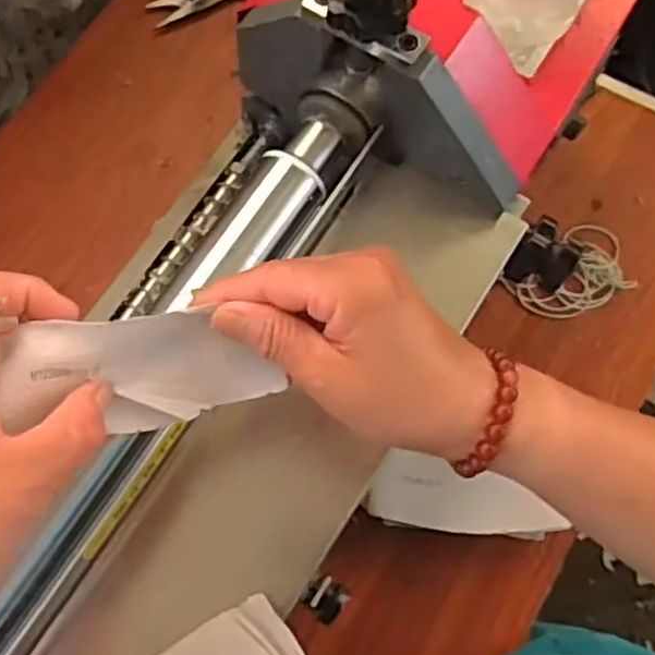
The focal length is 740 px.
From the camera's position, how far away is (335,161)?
437mm

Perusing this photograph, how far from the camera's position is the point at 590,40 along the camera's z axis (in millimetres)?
503

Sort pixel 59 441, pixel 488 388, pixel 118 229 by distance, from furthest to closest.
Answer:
1. pixel 118 229
2. pixel 488 388
3. pixel 59 441

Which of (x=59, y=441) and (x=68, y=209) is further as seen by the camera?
(x=68, y=209)

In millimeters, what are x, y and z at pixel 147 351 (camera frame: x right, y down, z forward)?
(-77, 10, 309)

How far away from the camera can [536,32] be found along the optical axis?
1.640 ft

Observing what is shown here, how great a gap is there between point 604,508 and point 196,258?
9.32 inches

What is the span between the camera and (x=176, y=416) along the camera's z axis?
31.3cm

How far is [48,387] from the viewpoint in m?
0.282

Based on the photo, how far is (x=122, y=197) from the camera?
65.1cm

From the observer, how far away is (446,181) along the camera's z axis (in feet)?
1.509

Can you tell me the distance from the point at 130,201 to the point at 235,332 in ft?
1.267

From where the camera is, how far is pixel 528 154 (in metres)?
0.470

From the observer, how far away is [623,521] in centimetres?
32.6

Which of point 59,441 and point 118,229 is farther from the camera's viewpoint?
point 118,229

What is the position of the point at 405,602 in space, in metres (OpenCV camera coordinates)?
(0.056, 0.205, 0.580)

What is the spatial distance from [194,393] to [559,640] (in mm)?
384

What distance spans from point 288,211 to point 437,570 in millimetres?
310

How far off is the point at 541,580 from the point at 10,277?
46.4 cm

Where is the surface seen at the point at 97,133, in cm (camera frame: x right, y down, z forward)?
(-21.9, -18.4, 67.4)

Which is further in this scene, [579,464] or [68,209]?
[68,209]

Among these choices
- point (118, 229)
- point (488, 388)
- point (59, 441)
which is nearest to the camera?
point (59, 441)

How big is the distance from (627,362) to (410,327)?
15.49 inches
